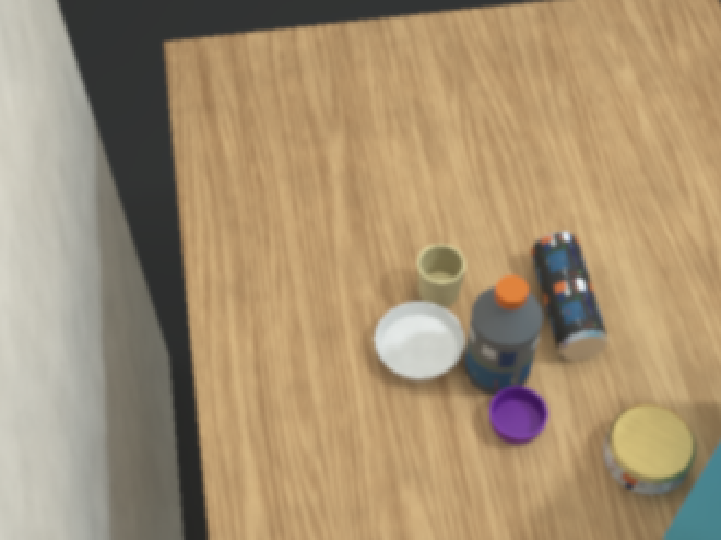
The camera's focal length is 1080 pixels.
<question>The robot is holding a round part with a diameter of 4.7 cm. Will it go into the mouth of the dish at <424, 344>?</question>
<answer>Yes.</answer>
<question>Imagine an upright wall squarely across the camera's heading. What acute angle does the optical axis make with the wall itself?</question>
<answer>~35°.</answer>
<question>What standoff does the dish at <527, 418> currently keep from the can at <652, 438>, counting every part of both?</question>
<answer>~6.0 cm.</answer>
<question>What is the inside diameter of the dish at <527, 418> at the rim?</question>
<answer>~5.3 cm.</answer>
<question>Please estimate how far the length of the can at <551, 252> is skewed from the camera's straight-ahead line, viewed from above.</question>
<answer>~7°.</answer>
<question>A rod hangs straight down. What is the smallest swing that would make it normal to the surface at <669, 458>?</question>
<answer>~0°.</answer>
